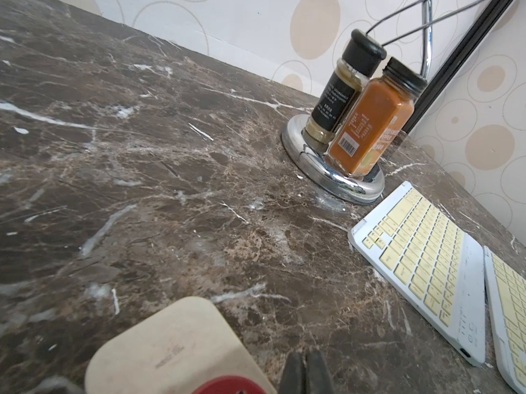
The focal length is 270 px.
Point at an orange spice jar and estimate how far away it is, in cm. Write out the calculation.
Pixel: (380, 113)
Edge pixels: (354, 105), (396, 135)
Span in the image = sqrt((396 - 354)**2 + (135 - 105)**2) = 52 px
True span ~ 5.1 cm
Depth = focal length * true span / span in the image = 270 * 5.1 / 52 = 26.5 cm
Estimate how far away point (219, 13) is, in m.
0.398
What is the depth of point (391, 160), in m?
0.505
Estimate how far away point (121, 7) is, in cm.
33.9
